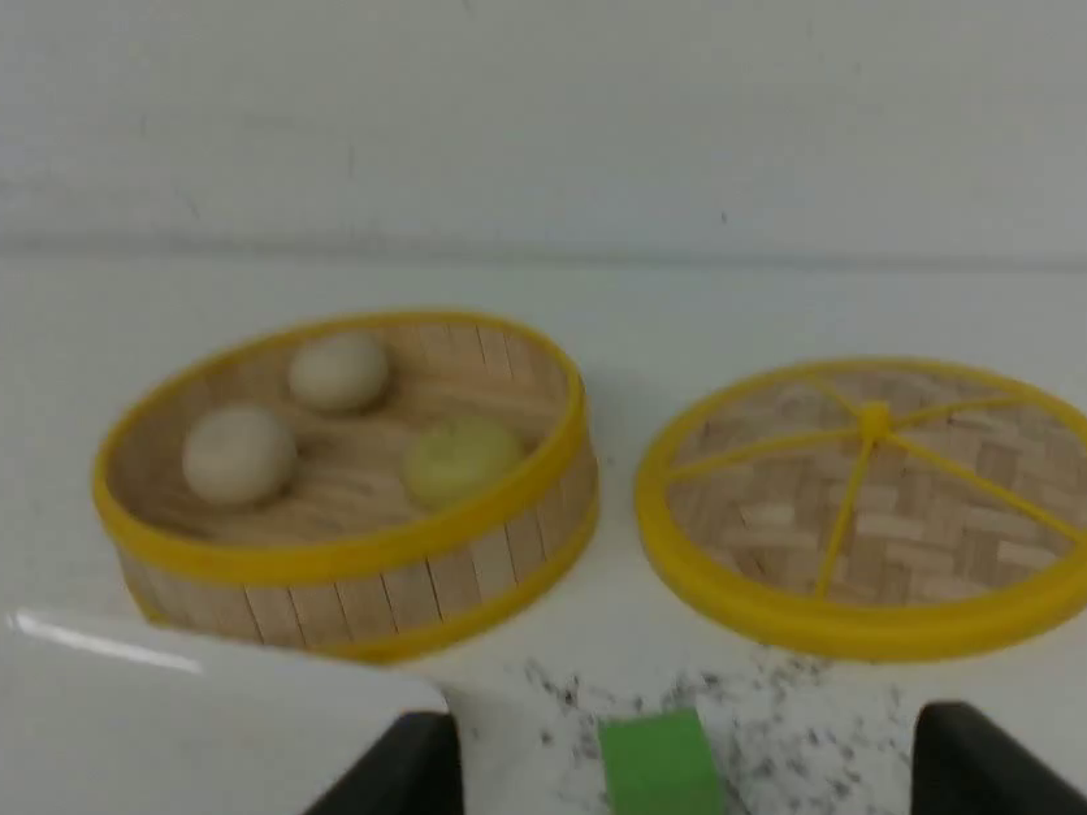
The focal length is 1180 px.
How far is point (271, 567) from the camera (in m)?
0.454
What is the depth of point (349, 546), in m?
0.455
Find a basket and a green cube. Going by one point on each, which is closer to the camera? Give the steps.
Basket: pixel (338, 573), depth: about 45.9 cm
Green cube: pixel (655, 751), depth: about 39.4 cm
Depths: 39.4 < 45.9
Answer: green cube
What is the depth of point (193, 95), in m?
0.860
